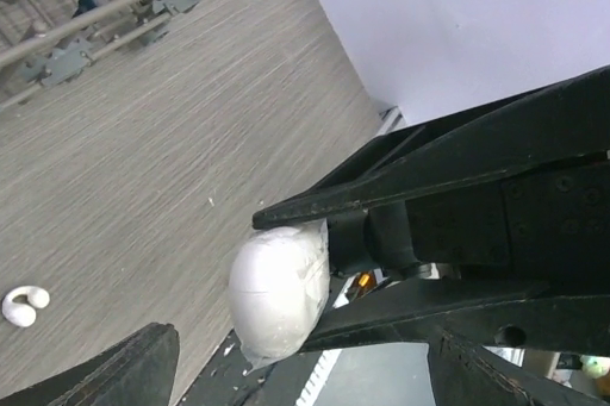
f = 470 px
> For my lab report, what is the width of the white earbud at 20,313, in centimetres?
2.1 cm.
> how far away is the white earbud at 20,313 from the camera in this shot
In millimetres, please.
291 mm.
